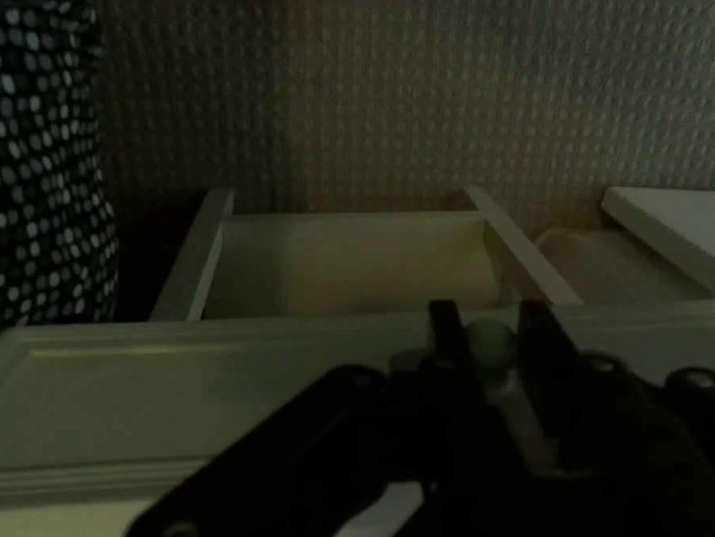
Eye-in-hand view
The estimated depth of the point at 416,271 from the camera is sixty-eight centimetres.
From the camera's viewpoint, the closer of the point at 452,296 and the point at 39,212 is the point at 39,212.
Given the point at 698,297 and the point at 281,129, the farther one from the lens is the point at 281,129.
